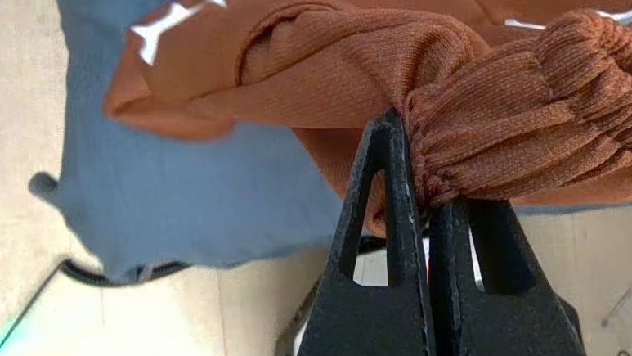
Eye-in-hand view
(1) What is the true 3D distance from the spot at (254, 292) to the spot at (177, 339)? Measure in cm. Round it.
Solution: 16 cm
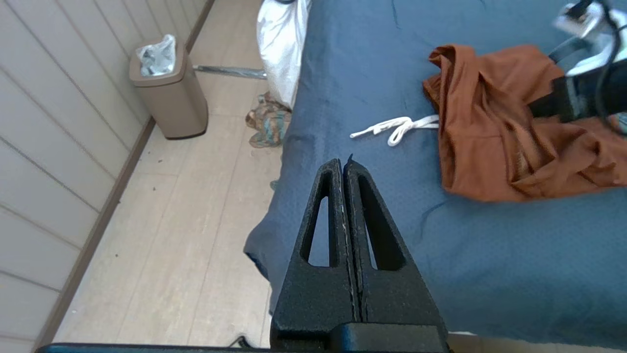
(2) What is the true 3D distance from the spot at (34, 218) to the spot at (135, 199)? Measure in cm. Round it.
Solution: 32 cm
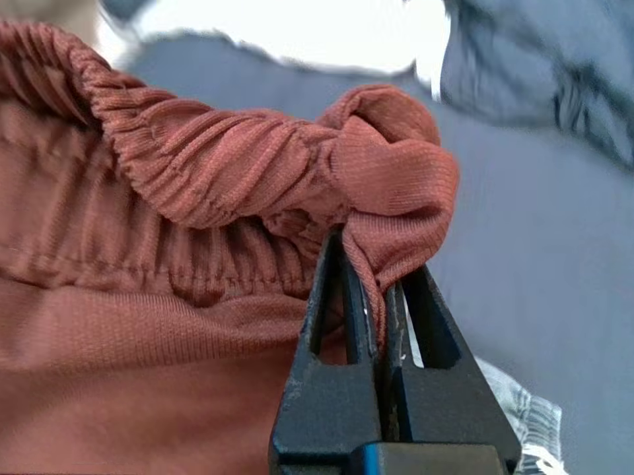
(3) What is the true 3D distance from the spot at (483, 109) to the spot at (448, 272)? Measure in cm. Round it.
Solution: 31 cm
